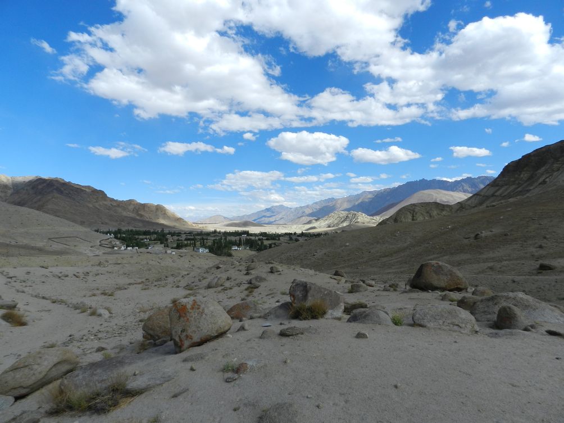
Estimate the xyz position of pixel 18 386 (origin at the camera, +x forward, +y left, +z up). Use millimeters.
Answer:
(6375, 5029, -3331)

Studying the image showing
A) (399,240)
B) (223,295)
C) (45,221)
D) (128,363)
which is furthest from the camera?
(45,221)

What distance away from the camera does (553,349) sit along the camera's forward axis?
6488 mm

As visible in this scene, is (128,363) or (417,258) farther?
(417,258)

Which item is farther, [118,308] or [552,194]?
[552,194]

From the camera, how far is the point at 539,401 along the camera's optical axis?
4.40 meters

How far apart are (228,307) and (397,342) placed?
7.61 m

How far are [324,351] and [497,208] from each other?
1593 inches

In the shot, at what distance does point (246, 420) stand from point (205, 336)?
11.1 ft

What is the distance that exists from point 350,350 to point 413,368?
4.25 feet

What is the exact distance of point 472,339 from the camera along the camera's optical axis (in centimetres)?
709

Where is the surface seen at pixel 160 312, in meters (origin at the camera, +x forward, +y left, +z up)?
(10.09, 3.67, -3.05)

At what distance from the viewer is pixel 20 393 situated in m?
6.37

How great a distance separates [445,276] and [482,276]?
21.0ft

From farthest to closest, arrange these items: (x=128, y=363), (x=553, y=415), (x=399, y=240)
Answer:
(x=399, y=240) > (x=128, y=363) > (x=553, y=415)

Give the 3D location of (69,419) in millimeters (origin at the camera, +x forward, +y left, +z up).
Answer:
(5191, 3301, -3227)

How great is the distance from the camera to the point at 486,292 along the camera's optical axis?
12.4 m

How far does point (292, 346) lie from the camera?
697 centimetres

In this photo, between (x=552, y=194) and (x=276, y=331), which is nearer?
(x=276, y=331)

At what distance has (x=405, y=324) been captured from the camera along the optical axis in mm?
8297

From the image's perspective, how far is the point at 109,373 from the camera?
20.9 ft

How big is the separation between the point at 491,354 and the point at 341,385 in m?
3.09

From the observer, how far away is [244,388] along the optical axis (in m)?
5.37
